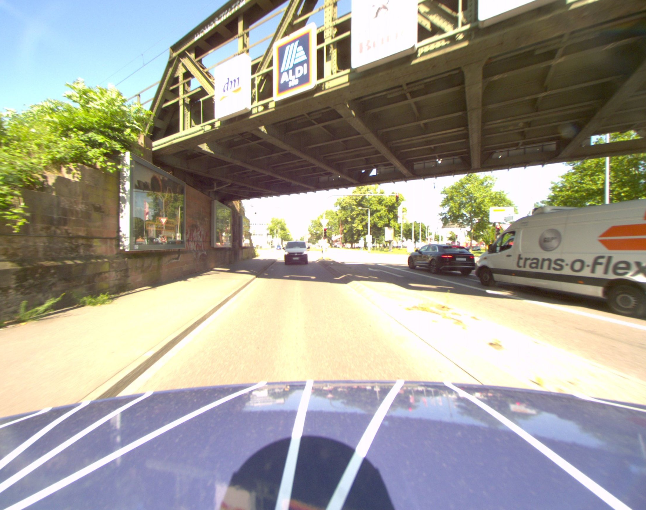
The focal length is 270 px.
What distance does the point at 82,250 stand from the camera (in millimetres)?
6031

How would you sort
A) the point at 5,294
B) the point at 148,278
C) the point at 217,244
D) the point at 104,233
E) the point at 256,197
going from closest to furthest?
the point at 5,294 < the point at 104,233 < the point at 148,278 < the point at 217,244 < the point at 256,197

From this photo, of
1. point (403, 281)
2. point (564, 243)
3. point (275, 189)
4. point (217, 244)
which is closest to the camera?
point (564, 243)

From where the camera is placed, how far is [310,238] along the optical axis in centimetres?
6489

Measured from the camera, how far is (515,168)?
1201 cm

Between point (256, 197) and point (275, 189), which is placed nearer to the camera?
point (275, 189)

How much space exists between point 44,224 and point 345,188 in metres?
13.4

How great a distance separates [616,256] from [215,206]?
1597 centimetres

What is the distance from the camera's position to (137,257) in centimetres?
825

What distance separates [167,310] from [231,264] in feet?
46.2

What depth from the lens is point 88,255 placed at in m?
6.25

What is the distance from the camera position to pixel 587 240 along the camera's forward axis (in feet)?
23.2

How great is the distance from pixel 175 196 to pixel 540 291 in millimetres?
12812

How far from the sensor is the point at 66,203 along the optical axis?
5.54m

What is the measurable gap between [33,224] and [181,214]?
6.00 meters

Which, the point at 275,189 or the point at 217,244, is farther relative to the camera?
the point at 275,189

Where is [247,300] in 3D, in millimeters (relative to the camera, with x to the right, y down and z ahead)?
(-2298, 1368, 7953)

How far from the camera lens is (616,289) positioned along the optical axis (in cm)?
662

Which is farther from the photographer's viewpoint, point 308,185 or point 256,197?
point 256,197

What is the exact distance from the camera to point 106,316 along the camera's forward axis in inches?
218

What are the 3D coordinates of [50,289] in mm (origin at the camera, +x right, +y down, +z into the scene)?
(-5504, 692, 5143)

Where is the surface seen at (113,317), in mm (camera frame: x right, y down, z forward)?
(-4451, 1320, 5483)

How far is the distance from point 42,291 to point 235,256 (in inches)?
660
